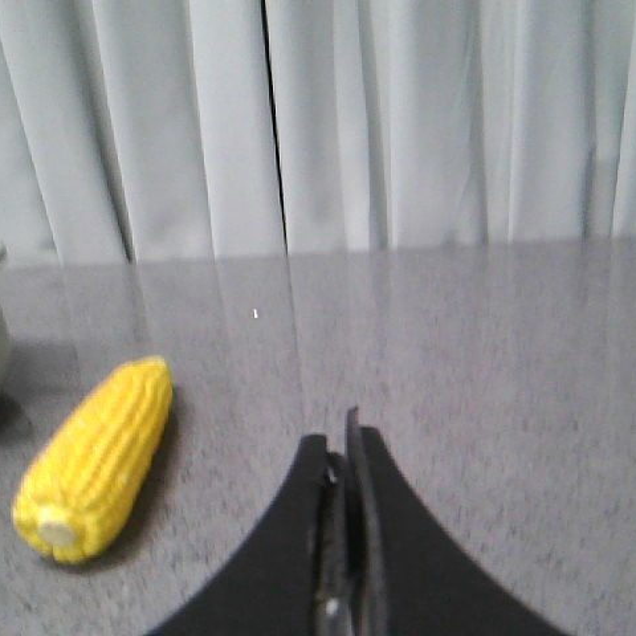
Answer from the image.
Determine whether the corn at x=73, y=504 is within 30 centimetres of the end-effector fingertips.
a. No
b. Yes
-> b
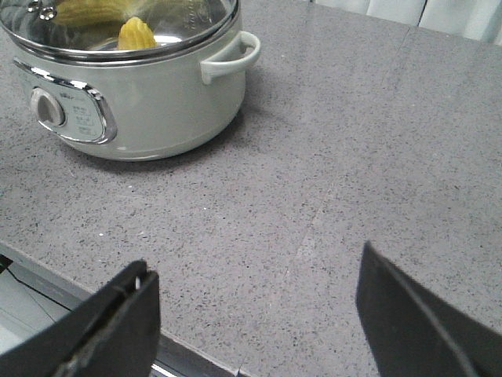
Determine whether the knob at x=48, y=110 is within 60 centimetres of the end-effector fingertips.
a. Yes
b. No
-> a
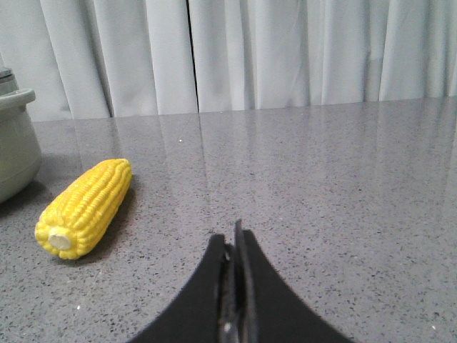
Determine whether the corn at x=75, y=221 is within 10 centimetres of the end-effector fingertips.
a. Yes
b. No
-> b
